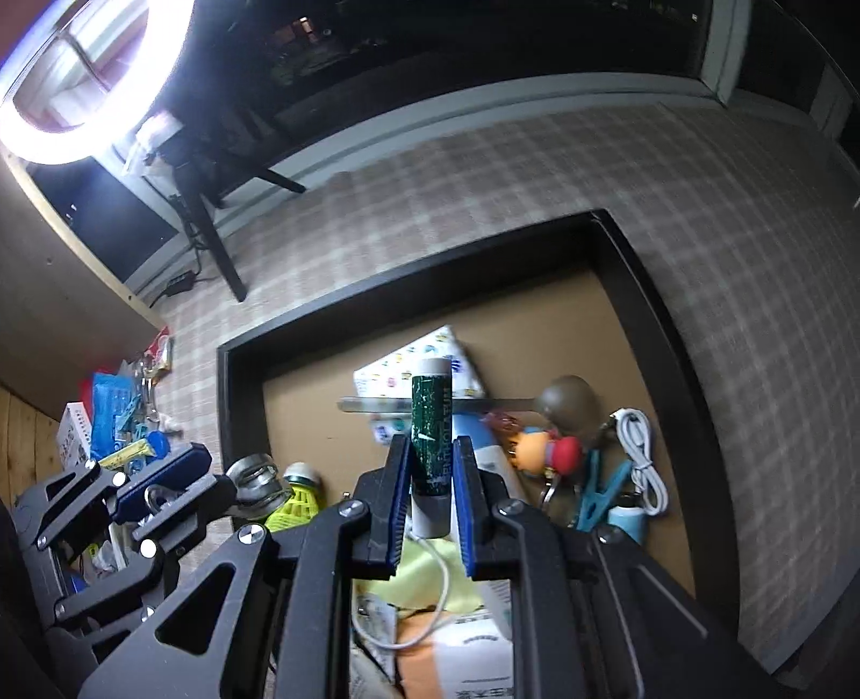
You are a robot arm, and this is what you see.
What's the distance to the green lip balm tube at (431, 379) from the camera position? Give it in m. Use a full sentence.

From the viewpoint of this photo, the green lip balm tube at (431, 379) is 0.120m away.

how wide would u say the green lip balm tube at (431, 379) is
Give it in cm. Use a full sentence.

Edge to edge, the green lip balm tube at (431, 379) spans 1.4cm.

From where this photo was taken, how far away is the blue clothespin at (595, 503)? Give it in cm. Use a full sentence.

In this image, the depth of the blue clothespin at (595, 503) is roughly 18.0cm.

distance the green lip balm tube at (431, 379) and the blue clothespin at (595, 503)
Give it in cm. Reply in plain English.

Straight-line distance, the green lip balm tube at (431, 379) to the blue clothespin at (595, 503): 14.8cm.

